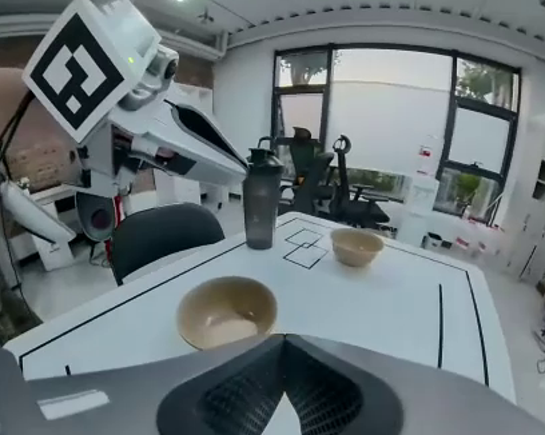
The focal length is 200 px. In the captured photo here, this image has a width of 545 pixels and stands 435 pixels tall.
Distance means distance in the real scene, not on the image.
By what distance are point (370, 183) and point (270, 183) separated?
277.2cm

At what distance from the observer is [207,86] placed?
10.268 ft

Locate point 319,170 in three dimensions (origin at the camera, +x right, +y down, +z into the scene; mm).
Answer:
(356, -363, 1492)

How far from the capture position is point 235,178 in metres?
0.189

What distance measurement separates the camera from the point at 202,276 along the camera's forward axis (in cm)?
36.0

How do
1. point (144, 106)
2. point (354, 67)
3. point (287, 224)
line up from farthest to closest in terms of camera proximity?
point (354, 67), point (287, 224), point (144, 106)

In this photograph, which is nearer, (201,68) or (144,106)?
(144,106)

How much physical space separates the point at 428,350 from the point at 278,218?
522 mm

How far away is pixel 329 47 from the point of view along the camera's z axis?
2.362 m

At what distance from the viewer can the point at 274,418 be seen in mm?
145

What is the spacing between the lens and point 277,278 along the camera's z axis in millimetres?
362

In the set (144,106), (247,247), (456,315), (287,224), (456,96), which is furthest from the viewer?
(456,96)

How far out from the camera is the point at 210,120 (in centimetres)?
19.1

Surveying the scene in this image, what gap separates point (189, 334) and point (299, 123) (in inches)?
130.42

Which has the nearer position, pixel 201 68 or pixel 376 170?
pixel 376 170

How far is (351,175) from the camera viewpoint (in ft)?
9.346

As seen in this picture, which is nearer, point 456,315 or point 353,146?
point 456,315

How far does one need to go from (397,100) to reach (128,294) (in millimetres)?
3155

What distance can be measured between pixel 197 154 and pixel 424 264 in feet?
1.665

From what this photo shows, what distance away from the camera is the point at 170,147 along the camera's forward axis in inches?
5.48

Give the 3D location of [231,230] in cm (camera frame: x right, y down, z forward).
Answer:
(-50.1, 15.4, 246.2)

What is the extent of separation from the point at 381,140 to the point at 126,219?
2902 mm

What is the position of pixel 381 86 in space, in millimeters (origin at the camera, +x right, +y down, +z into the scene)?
(1420, -1793, 2253)
